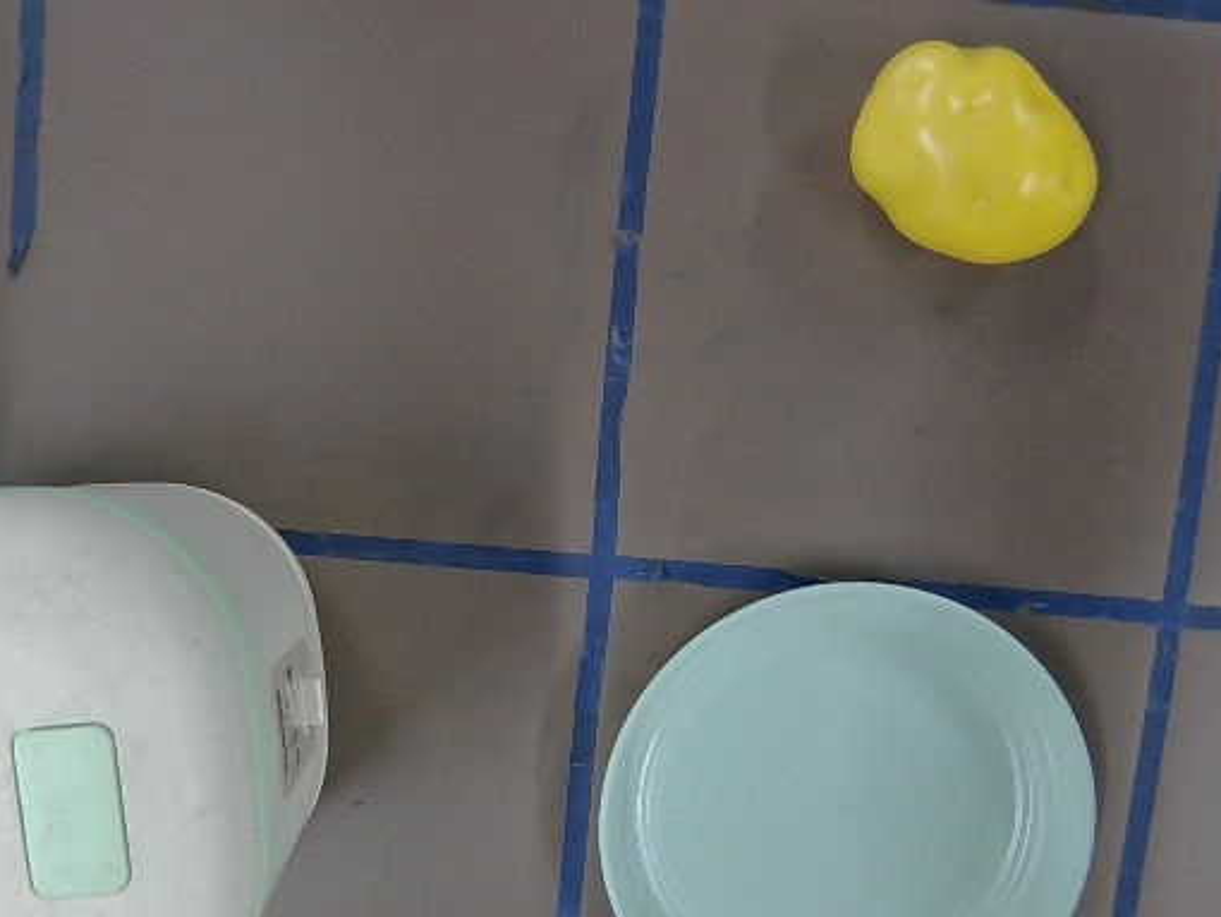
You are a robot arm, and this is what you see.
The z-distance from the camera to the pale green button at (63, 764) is 11.2 in.
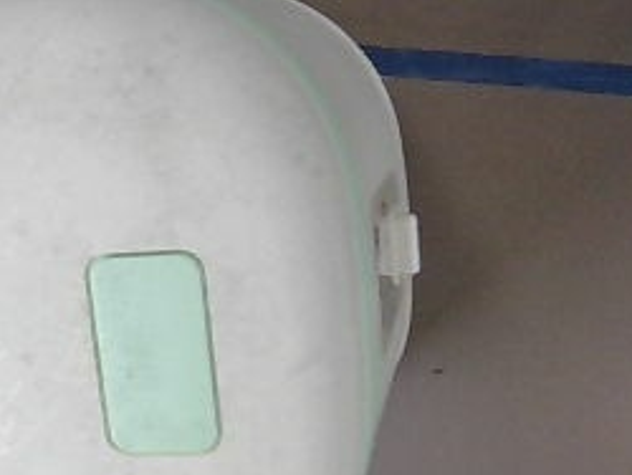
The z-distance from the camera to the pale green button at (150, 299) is 9.8 in.
